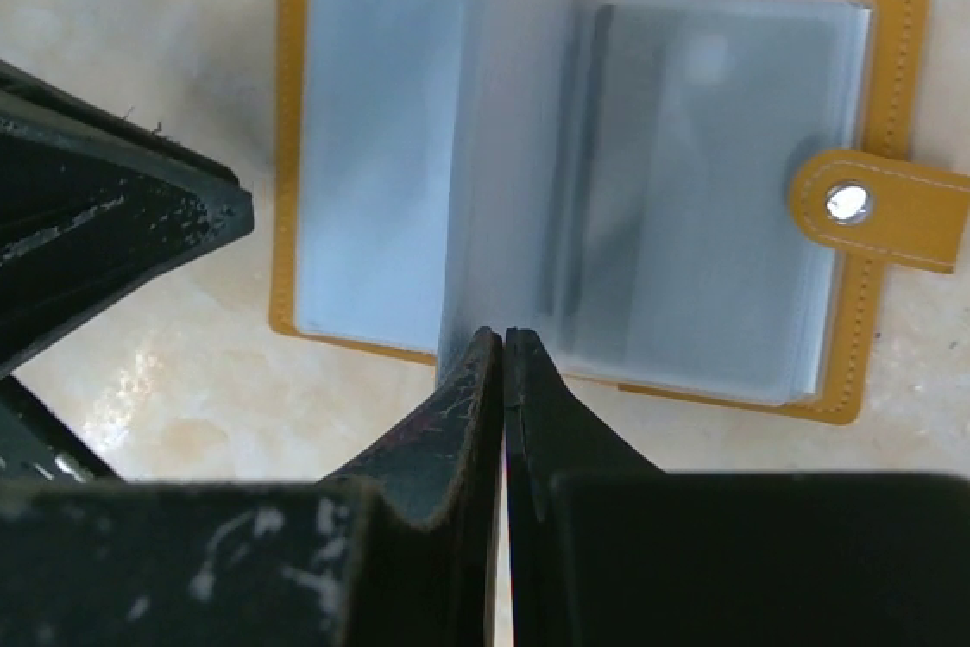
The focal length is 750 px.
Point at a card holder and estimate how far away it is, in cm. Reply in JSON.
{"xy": [366, 199], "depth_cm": 20.2}
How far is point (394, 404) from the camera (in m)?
0.212
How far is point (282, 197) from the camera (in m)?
0.209
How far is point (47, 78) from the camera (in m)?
0.223
